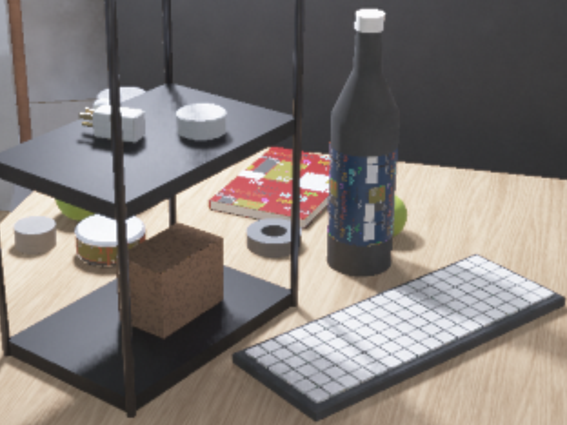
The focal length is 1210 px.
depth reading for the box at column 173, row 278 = 1.2 meters
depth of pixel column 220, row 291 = 1.3 meters
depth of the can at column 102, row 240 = 1.4 meters
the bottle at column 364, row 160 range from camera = 1.3 meters
